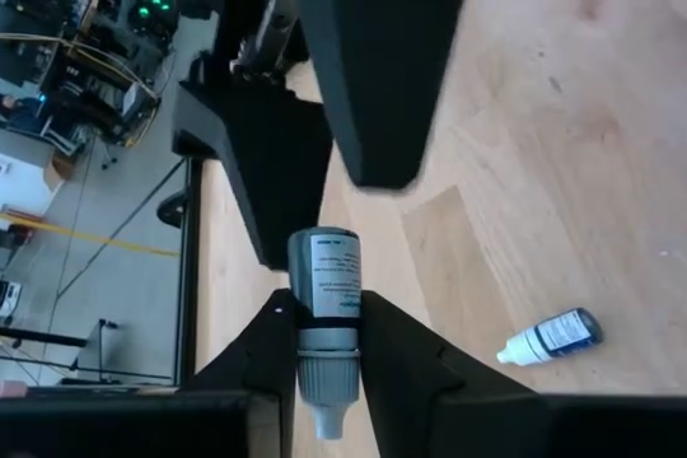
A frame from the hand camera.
Prompt: wondering how long the small bottle is
In inches, please. Format: JSON
Response: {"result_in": 2.0}

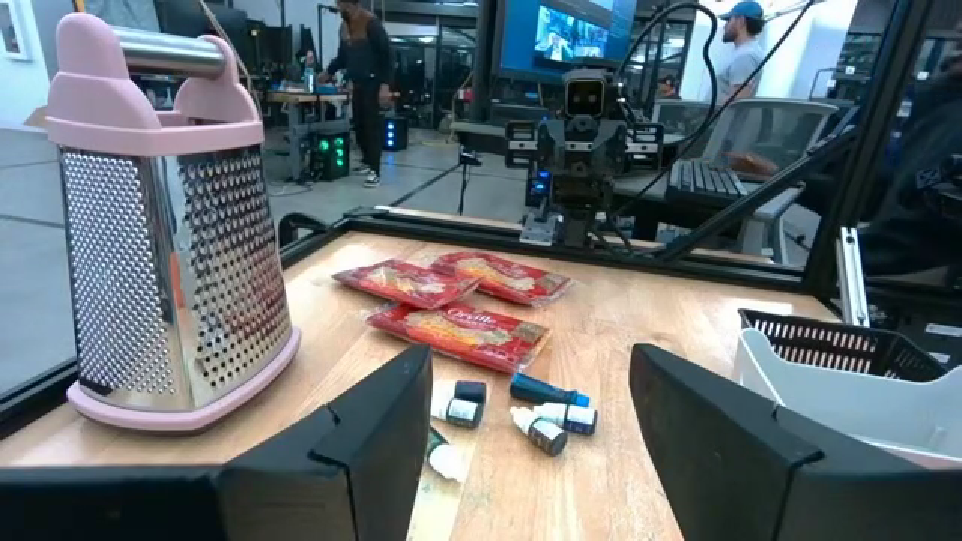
Prompt: wondering how long the perforated shiny metal grater is
In inches, please. Format: JSON
Response: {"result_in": 10.0}

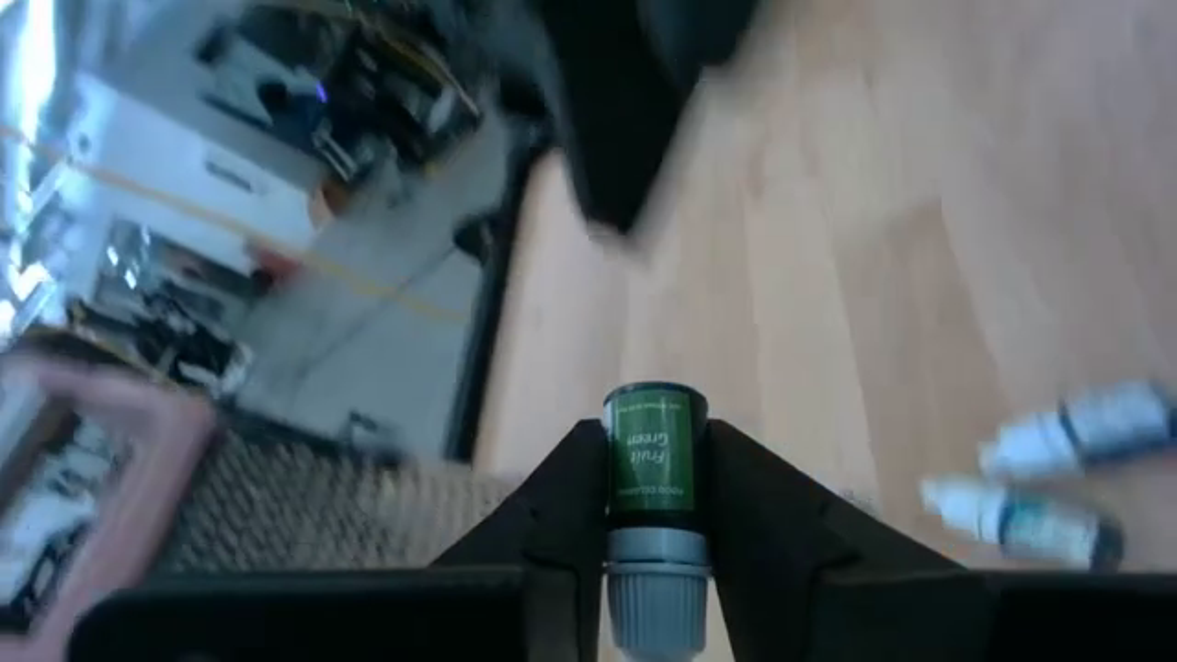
Prompt: wondering how long the green label at <648, 414> is
In inches, please. Format: JSON
Response: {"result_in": 0.7}

